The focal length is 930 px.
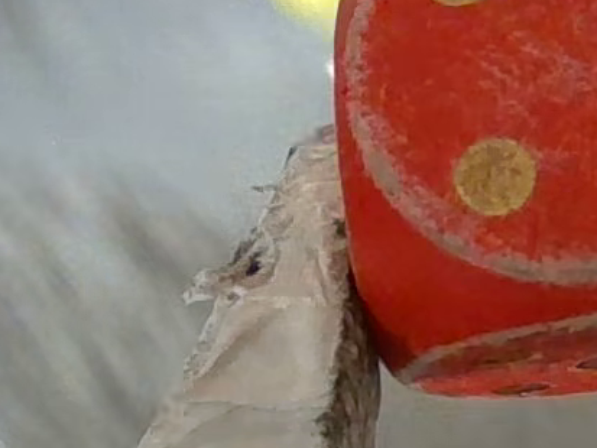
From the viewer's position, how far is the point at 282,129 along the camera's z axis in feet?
1.28

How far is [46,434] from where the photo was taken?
0.58m

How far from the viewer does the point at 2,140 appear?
1.493ft

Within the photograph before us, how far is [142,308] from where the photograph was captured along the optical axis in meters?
0.49

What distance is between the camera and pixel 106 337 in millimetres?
509

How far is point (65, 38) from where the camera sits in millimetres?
406

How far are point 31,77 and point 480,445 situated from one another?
264 millimetres

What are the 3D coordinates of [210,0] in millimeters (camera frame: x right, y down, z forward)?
(-32, -85, 367)

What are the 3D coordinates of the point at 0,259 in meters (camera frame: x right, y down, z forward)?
(-0.143, 0.017, 0.504)

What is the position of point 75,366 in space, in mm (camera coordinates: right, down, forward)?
(-114, 76, 534)

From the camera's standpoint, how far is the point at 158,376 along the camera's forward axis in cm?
51.4

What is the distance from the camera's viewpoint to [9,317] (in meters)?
0.53

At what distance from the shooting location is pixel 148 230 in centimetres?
45.3
